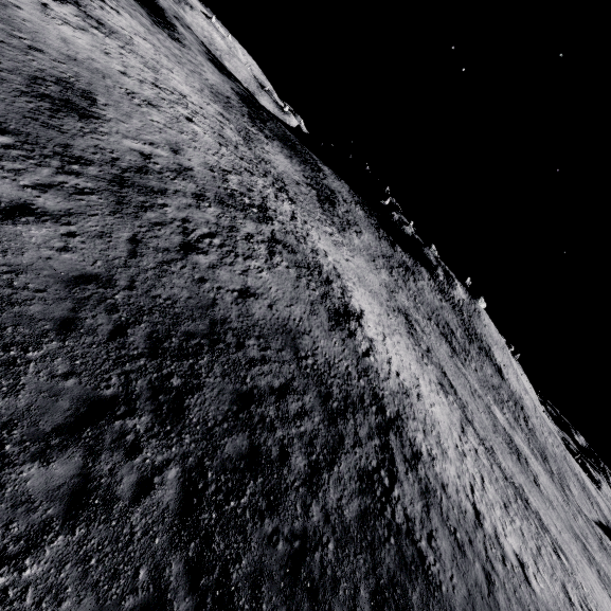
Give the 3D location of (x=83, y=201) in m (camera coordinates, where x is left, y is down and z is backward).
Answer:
(7.62, -3.55, -11.62)

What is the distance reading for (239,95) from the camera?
73791mm

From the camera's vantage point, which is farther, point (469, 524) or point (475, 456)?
point (475, 456)

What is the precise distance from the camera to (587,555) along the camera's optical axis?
32.2m

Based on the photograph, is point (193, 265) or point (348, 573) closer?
point (348, 573)

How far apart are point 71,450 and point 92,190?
9640 millimetres

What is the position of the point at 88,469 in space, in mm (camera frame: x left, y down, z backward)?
(4271, 3232, -6563)

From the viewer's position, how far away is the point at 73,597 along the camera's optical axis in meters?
5.24

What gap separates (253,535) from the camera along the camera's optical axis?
777 cm

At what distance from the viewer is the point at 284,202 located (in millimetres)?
33013

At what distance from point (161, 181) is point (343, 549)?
16.4m

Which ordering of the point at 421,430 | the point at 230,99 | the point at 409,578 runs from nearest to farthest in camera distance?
the point at 409,578, the point at 421,430, the point at 230,99

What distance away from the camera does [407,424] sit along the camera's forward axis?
17.4 metres

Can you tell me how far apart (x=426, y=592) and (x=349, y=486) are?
11.6 feet

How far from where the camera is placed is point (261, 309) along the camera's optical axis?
1481cm

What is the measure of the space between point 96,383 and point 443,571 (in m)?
12.2

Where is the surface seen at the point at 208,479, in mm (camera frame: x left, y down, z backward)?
(2332, 4157, -7997)

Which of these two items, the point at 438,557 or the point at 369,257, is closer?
the point at 438,557

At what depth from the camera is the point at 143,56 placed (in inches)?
1096

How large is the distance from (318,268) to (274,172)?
22.4 metres

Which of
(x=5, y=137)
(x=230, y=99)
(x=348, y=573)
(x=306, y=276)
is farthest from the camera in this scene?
(x=230, y=99)

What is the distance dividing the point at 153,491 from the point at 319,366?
348 inches

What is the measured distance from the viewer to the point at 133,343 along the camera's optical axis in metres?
9.24
